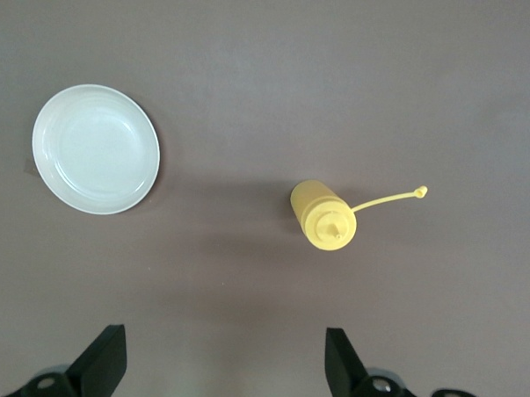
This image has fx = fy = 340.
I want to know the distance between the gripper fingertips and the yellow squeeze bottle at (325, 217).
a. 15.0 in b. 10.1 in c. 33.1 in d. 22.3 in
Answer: b
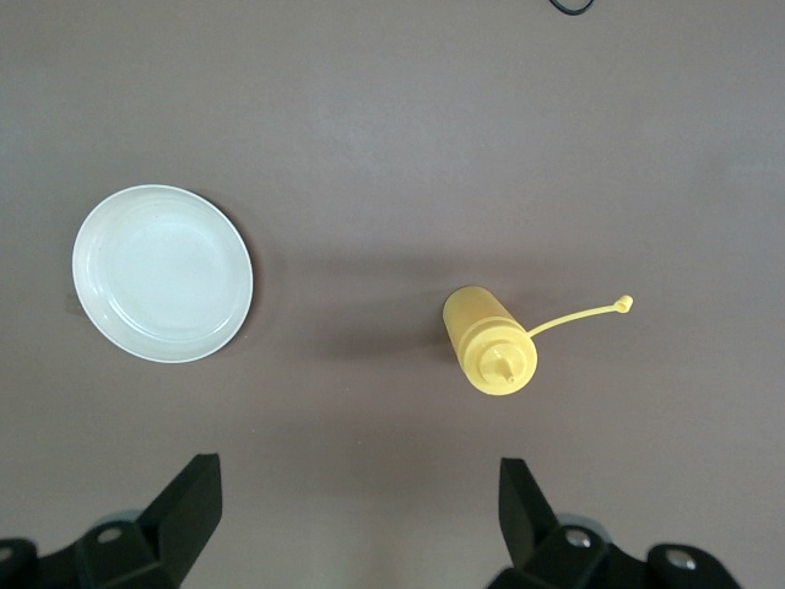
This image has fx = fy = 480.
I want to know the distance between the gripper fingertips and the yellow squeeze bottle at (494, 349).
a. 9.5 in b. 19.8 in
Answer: a
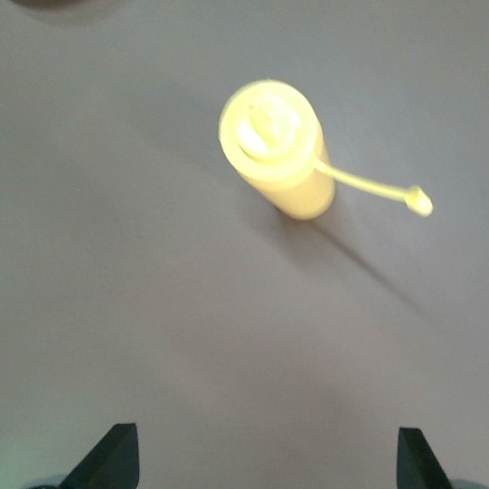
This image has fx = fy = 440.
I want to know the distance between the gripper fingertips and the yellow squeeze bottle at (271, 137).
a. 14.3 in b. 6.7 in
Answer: b
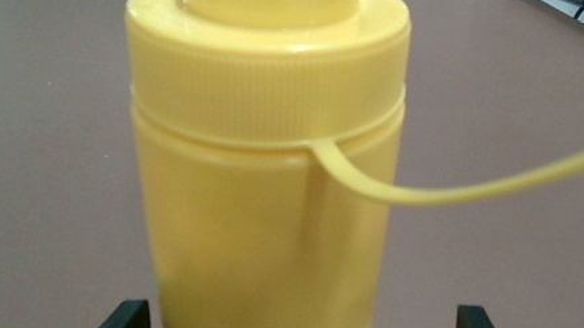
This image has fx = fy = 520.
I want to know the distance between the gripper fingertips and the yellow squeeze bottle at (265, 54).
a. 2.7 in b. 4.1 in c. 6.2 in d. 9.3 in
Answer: b
